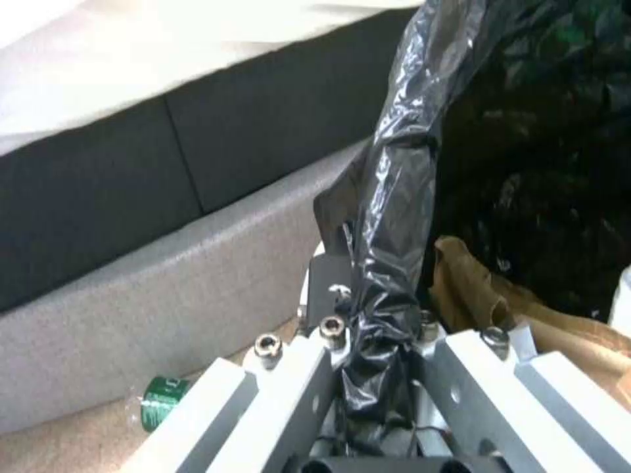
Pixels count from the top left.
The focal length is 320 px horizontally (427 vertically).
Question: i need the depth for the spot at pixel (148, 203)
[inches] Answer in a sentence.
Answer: The range from the camera to the spot at pixel (148, 203) is 15.4 inches.

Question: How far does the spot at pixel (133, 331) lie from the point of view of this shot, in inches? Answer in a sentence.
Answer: The spot at pixel (133, 331) sits 17.3 inches from the camera.

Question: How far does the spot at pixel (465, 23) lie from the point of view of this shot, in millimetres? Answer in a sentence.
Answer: Measured from the camera, the spot at pixel (465, 23) is 101 millimetres away.

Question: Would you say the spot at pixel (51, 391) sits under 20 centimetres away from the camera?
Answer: no

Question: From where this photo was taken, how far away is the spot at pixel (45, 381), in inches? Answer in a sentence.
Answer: In this image, the depth of the spot at pixel (45, 381) is roughly 17.5 inches.

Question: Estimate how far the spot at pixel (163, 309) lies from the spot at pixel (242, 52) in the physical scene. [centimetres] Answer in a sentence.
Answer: The distance of the spot at pixel (242, 52) from the spot at pixel (163, 309) is about 27.2 centimetres.

